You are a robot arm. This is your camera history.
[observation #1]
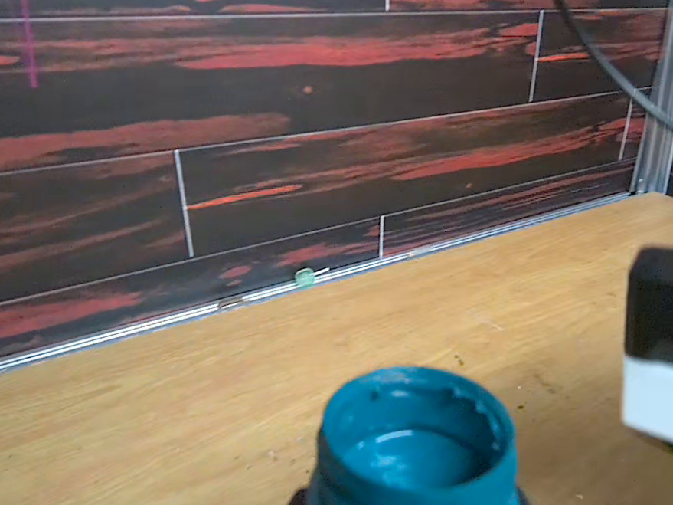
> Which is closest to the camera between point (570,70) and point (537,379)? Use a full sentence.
Between point (570,70) and point (537,379), the one closer to the camera is point (537,379).
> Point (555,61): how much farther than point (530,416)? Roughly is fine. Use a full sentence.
The depth of point (555,61) minus the depth of point (530,416) comes out to 26 centimetres.
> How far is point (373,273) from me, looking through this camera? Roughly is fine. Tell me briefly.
In camera coordinates, point (373,273) has a depth of 58 centimetres.
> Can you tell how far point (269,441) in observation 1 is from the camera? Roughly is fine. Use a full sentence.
The estimated depth of point (269,441) in observation 1 from the camera is 38 centimetres.
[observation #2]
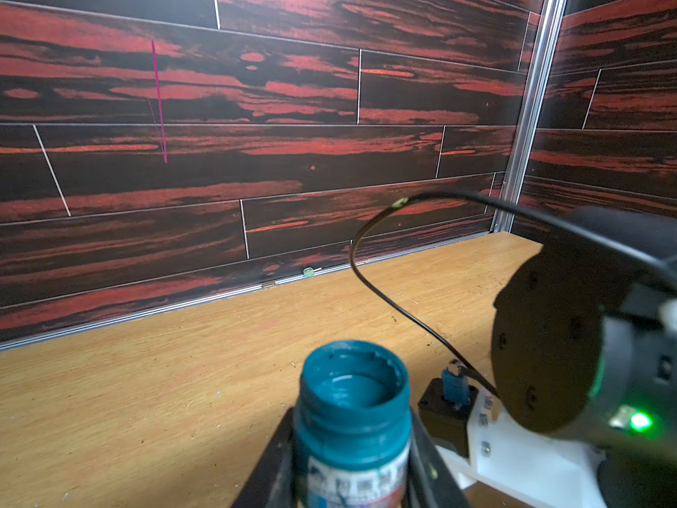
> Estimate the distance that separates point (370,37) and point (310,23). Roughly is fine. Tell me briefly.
The distance of point (370,37) from point (310,23) is about 11 centimetres.
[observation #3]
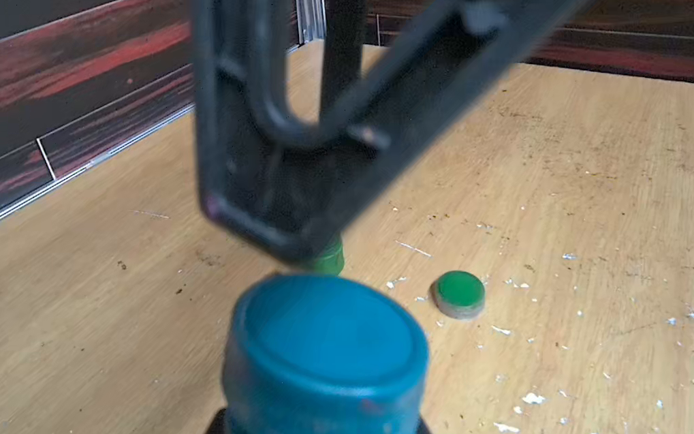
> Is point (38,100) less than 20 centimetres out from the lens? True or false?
false
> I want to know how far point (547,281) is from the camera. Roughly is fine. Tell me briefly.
The camera's distance to point (547,281) comes out to 36 centimetres.
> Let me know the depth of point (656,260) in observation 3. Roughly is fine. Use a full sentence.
Measured from the camera, point (656,260) in observation 3 is 36 centimetres away.
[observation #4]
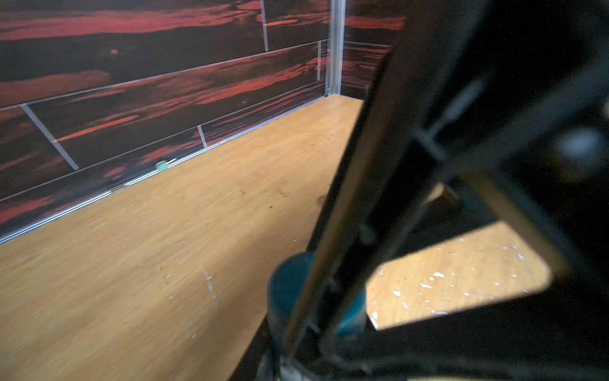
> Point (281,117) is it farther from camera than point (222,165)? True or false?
true
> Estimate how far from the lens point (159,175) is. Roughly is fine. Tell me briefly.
Measured from the camera, point (159,175) is 42 centimetres away.
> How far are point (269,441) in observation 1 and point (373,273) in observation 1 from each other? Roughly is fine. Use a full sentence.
A string stretched from point (269,441) in observation 1 to point (373,273) in observation 1 would measure 24 centimetres.
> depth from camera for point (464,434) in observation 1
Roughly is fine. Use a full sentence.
The estimated depth of point (464,434) in observation 1 from the camera is 8 centimetres.
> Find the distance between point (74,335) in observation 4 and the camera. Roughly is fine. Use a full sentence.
In camera coordinates, point (74,335) in observation 4 has a depth of 22 centimetres.
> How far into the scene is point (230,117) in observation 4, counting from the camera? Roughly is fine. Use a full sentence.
The distance between the lens and point (230,117) in observation 4 is 54 centimetres.
